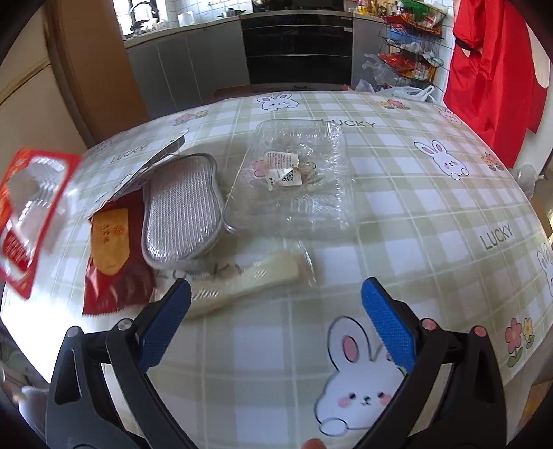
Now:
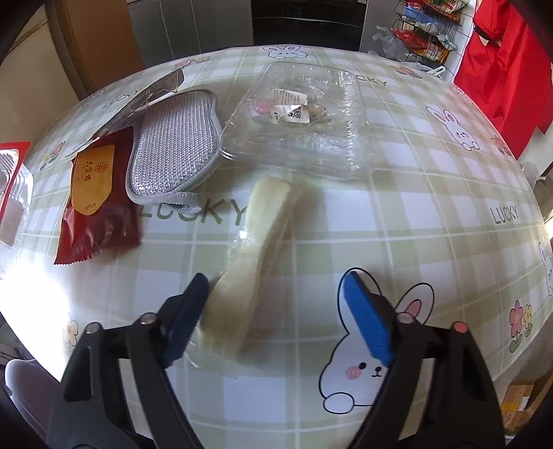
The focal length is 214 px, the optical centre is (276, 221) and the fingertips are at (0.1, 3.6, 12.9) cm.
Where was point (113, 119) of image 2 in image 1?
[125, 186]
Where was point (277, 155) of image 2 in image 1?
[273, 223]
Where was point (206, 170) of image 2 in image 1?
[212, 240]
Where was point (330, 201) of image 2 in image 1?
[320, 260]
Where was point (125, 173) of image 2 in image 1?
[140, 237]
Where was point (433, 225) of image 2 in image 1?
[418, 267]
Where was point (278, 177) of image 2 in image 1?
[274, 242]
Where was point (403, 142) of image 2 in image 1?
[389, 188]
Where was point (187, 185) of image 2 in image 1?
[196, 254]
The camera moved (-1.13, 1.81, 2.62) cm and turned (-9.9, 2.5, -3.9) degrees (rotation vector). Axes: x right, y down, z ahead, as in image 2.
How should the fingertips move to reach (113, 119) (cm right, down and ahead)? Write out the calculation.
In image 1: (125, 186)
Lens distortion: too large to triangulate
Depth by eye: about 14.2 cm
Right of the camera: about -15.8 cm
Down from the camera: about -9.8 cm
Offset = (right, down, depth) - fingertips = (-15.8, -9.8, 14.2) - (0.1, 3.6, 12.9) = (-15.9, -13.4, 1.3) cm
Between the fingers? no
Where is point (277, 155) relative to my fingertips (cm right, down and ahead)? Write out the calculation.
In image 1: (273, 223)
Lens distortion: small
Corrected for the turn = (273, 223) rotated by (9.9, -2.5, 3.9) degrees = (265, 185)
Parallax in y = 185 - 155 = 30 px
Pixels from centre = 185 - 221 = -36 px
Depth = (focal length * move down - pixels from centre * move ahead) / parallax = (214 * 1.81 - (-36) * 2.62) / 30 = (387.34 - (-94.32)) / 30 = 481.66 / 30 = 16.1 cm
Right of the camera: about 0.0 cm
Down from the camera: about -5.1 cm
Offset = (right, down, depth) - fingertips = (0.0, -5.1, 16.1) - (0.1, 3.6, 12.9) = (-0.1, -8.7, 3.2) cm
Between the fingers? no
